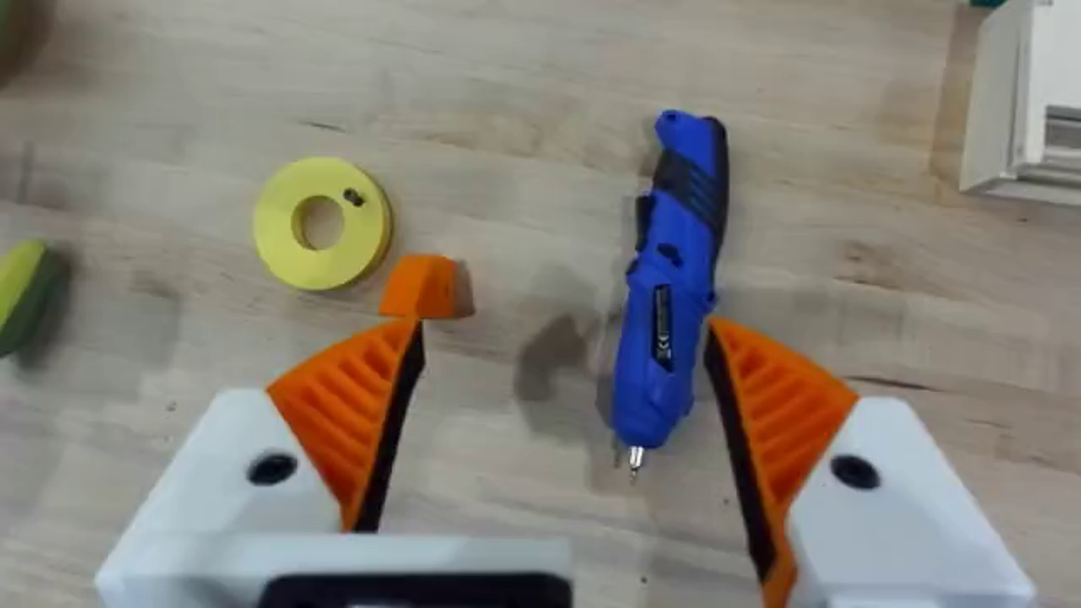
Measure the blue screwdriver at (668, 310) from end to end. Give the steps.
Real size ≈ 20.0 cm
Endpoints: (652, 448), (693, 115)
Size in pixels = √((693 - 652)² + (448 - 115)²) = 336 px
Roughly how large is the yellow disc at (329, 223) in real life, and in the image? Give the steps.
Real size ≈ 9.3 cm
Endpoints: (254, 223), (391, 223)
Size in pixels = 391 - 254 = 137 px
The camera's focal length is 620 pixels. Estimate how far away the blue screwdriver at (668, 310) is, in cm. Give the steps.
Depth = focal length × real size / size in pixels = 620 × 20.0 / 336 = 36.9 cm
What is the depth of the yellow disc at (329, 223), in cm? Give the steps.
Depth = focal length × real size / size in pixels = 620 × 9.3 / 137 = 42.1 cm
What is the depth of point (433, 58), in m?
0.42
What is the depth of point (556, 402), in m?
0.40
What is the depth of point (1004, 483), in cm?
37.4
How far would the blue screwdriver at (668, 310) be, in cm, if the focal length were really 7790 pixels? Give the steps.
Depth = focal length × real size / size in pixels = 7790 × 20.0 / 336 = 463.7 cm
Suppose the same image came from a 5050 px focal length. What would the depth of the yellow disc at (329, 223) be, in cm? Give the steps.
Depth = focal length × real size / size in pixels = 5050 × 9.3 / 137 = 342.8 cm
